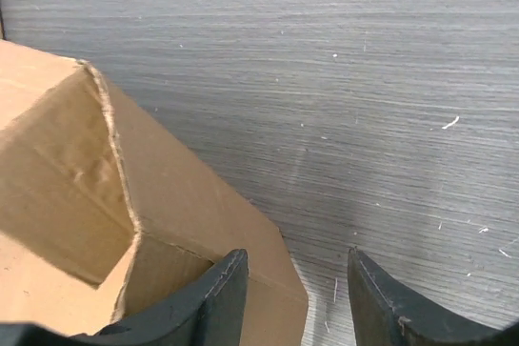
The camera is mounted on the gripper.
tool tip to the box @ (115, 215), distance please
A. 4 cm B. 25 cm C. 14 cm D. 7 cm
D
